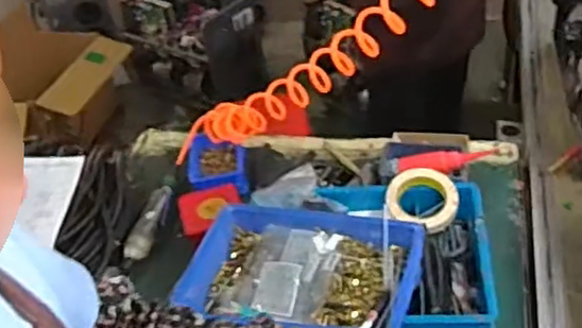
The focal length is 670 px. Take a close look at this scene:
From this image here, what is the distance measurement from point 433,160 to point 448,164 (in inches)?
1.02

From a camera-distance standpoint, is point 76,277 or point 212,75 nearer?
point 76,277

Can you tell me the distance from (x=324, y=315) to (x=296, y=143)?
0.54 m

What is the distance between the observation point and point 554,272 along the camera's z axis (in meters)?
1.04

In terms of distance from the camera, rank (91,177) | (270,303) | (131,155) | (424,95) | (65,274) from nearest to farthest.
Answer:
(65,274) < (270,303) < (91,177) < (131,155) < (424,95)

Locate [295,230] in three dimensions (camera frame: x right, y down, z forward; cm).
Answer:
(0.7, 9.6, 96.7)

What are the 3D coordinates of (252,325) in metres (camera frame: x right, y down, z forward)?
(-0.039, 0.166, 0.695)

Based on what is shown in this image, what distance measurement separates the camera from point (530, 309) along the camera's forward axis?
3.213ft

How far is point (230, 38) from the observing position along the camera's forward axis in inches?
103.18

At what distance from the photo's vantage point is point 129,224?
122.0cm

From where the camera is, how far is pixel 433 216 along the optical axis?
1.04 meters

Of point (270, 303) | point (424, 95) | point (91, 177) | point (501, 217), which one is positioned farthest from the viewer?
point (424, 95)

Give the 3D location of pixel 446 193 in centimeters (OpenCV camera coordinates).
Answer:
(24.7, 4.7, 105.3)

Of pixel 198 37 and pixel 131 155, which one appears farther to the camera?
pixel 198 37

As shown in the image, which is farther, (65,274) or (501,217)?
(501,217)

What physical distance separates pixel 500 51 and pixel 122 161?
1.91 metres

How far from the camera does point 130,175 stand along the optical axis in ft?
4.37

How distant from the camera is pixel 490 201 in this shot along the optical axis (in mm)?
1139

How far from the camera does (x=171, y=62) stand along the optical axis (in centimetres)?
278.6

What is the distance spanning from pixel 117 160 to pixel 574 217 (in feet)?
2.79

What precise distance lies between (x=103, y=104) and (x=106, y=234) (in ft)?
5.90

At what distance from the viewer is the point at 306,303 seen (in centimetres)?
88.3

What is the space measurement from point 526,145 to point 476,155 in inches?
5.86
